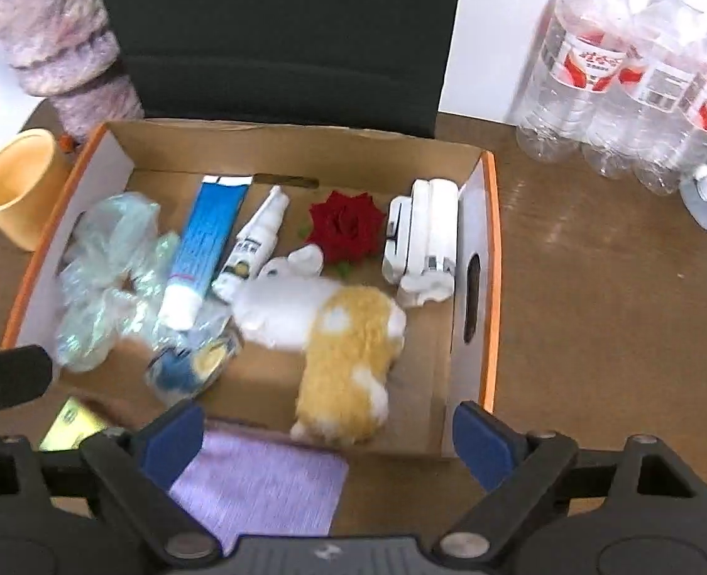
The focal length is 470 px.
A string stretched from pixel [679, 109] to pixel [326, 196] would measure thirty-three centimetres.
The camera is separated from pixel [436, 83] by twenty-nine centimetres.
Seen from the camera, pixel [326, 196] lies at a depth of thirty-nine centimetres.
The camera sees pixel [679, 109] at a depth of thirty-two centimetres.
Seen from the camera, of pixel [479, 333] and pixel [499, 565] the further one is pixel [479, 333].
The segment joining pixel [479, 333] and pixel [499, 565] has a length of twenty-four centimetres.
